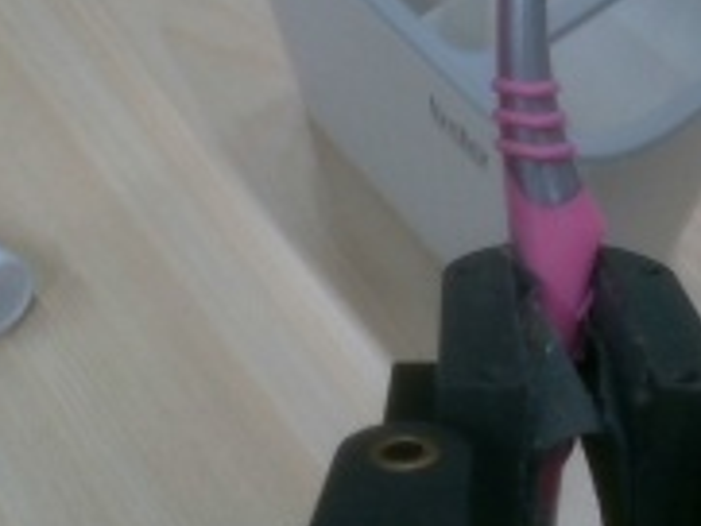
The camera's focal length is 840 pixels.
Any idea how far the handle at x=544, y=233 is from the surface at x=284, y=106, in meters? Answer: 0.242 meters.
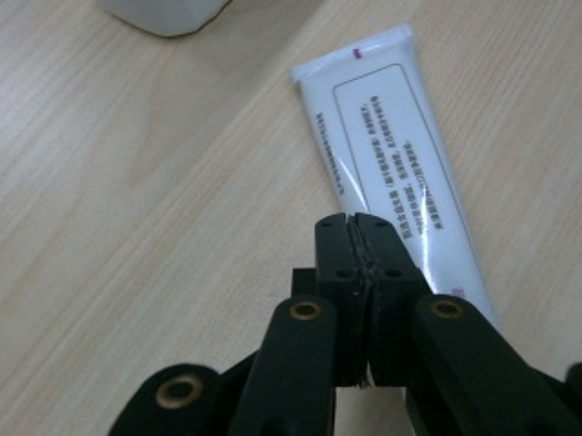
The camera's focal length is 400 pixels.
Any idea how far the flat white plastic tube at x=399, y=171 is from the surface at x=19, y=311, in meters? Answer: 0.137 meters.
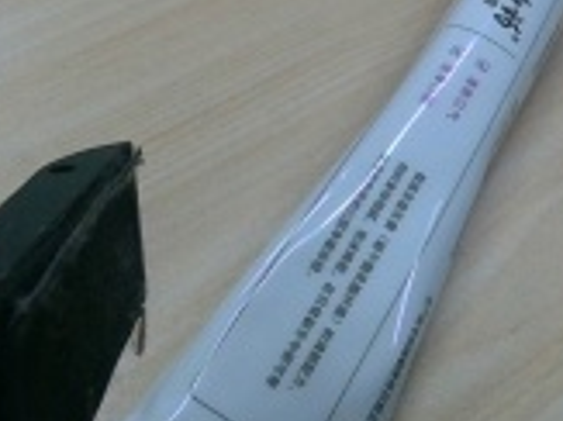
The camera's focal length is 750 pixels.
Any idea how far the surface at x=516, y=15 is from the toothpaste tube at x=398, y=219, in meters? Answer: 0.067 meters.
